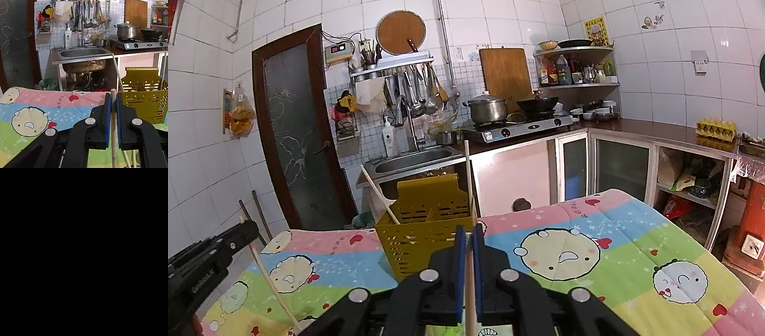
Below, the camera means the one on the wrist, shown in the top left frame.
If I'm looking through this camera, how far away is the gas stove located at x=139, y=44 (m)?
1.25 metres

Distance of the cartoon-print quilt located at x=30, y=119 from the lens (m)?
0.41 metres

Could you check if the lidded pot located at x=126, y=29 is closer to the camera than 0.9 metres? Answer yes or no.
No

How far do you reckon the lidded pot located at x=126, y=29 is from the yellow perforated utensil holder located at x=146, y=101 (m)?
1.19 metres

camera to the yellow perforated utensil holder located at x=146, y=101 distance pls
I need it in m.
0.32 metres

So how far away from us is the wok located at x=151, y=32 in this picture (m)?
1.34 metres

